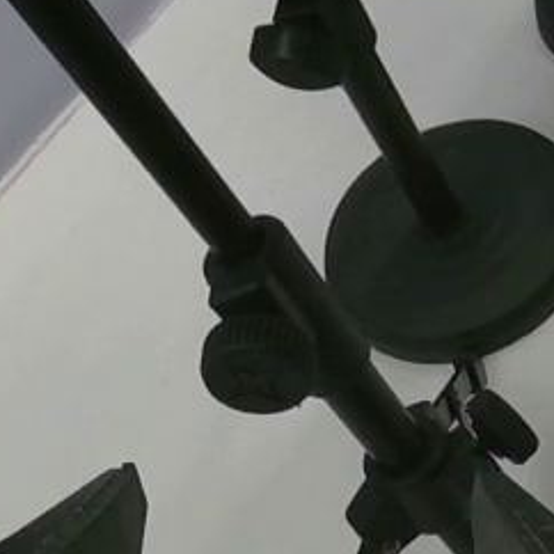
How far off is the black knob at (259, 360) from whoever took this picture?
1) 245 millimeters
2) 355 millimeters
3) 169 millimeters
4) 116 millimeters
3
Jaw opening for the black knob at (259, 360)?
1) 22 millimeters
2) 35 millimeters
1
